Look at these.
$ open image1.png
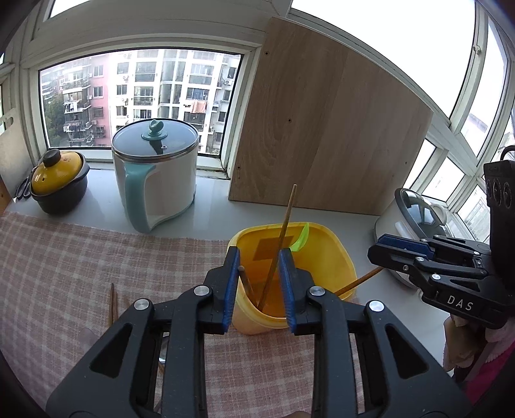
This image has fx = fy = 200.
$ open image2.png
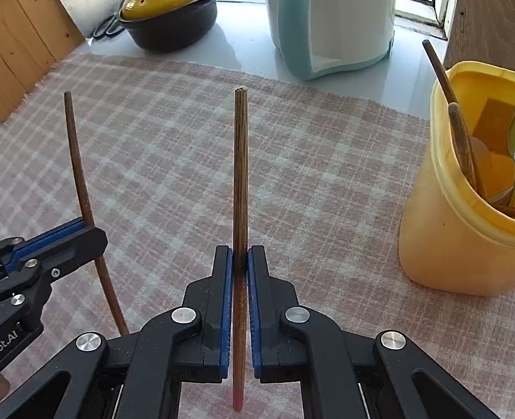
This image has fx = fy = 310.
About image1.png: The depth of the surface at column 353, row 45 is 0.335 metres.
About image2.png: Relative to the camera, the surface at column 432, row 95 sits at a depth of 0.142 metres.
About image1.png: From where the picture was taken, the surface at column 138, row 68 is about 0.327 metres away.
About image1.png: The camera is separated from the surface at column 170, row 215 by 0.352 metres.
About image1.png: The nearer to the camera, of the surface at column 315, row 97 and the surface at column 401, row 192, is the surface at column 315, row 97.
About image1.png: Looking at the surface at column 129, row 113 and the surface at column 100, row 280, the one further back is the surface at column 129, row 113.
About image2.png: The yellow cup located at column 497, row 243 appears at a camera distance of 0.104 metres.
